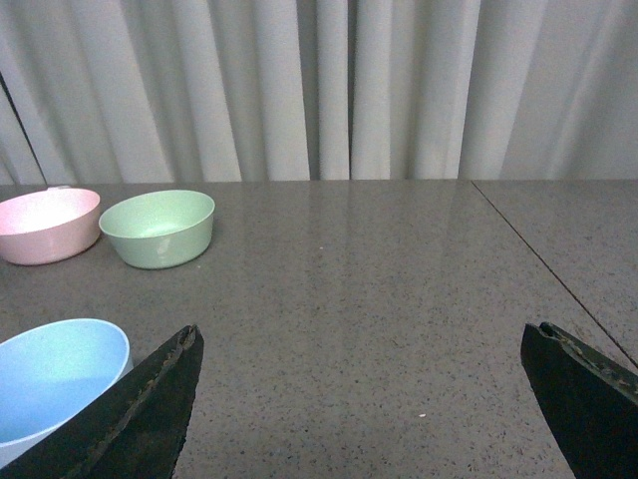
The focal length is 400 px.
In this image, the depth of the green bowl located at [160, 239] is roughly 38.0 centimetres.
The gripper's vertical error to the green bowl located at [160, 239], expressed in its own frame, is 11.6 centimetres down.
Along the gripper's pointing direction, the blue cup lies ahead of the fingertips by 8.2 centimetres.
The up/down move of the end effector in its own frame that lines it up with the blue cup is 10.1 centimetres down.
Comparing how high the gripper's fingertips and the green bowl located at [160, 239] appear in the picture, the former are lower.
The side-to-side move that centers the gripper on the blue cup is 15.7 centimetres to the left.
